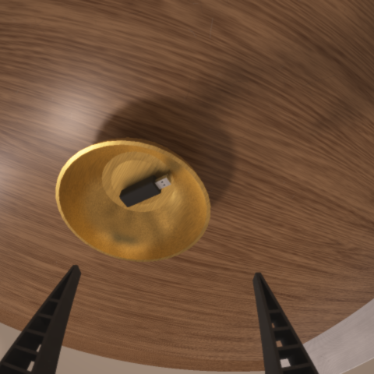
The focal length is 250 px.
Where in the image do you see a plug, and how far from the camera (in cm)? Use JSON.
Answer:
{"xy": [144, 189], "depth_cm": 21.6}

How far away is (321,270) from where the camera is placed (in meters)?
0.330

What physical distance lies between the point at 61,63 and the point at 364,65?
0.250 meters

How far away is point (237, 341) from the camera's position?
0.496m

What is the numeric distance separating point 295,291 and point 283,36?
0.367 metres

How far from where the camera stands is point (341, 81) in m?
0.172

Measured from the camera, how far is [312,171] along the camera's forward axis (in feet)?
0.743

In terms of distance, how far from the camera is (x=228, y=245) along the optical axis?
28.7 cm

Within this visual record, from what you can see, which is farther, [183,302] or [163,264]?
[183,302]

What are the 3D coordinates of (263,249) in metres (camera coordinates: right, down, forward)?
(0.093, 0.077, 0.294)

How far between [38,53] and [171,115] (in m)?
0.123

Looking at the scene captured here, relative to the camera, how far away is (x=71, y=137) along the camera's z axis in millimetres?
204

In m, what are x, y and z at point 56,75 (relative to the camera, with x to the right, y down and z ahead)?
(-0.105, -0.089, 0.171)

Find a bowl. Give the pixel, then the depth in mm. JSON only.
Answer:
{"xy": [143, 221], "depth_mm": 249}

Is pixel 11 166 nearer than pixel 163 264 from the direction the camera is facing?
Yes

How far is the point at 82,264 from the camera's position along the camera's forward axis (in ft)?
1.032

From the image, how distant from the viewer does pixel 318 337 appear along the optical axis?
0.524 meters

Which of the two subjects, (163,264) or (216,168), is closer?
(216,168)

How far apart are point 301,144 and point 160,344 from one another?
52.8 centimetres
